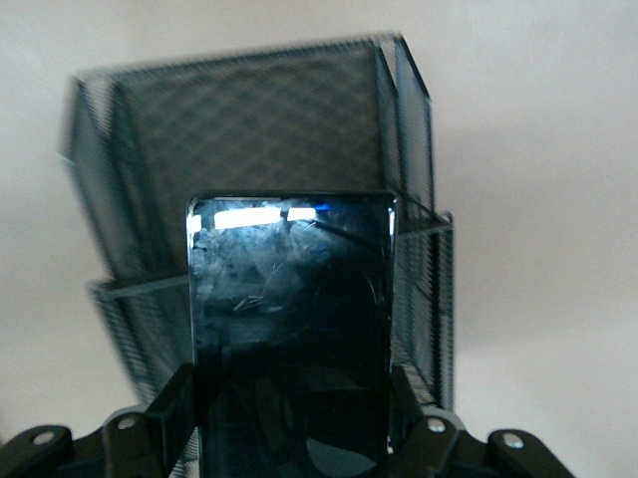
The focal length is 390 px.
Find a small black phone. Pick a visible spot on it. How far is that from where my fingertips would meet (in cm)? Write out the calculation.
Where the fingertips would meet: at (296, 380), depth ≈ 16.4 cm
Small black phone: at (291, 268), depth ≈ 13.4 cm
Ahead = object depth − fingertip depth = 13.4 − 16.4 = -3.0 cm
Right of the fingertips ≈ 0.0 cm
Down from the fingertips ≈ -5.0 cm
Total distance = √(ahead² + right² + down²) = √((-3.0)² + 0.0² + (-5.0)²) = 5.8 cm
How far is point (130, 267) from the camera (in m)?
0.298
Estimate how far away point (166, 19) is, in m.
0.329
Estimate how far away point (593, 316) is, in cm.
53.0
